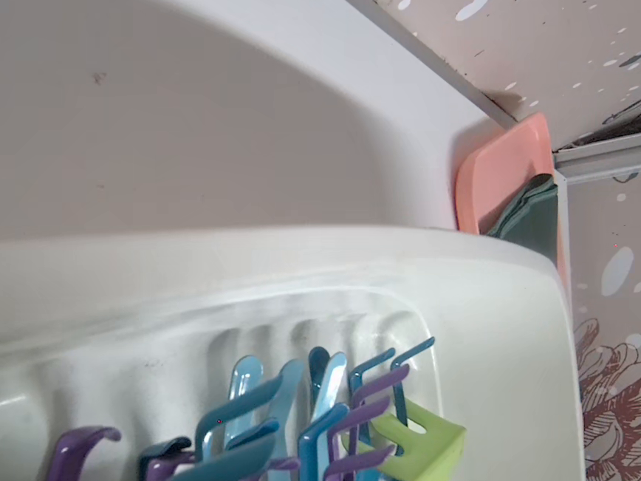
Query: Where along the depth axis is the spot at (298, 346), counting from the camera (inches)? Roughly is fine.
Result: Estimated at 8 in.
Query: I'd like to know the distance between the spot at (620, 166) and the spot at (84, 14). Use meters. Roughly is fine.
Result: Best guess: 0.79 m.
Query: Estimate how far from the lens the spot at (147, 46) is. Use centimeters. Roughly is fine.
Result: Roughly 16 cm.
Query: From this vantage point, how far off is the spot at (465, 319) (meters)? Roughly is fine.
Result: About 0.28 m.
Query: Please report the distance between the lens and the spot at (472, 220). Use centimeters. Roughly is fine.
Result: Around 38 cm.
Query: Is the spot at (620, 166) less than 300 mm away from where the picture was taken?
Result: Nope
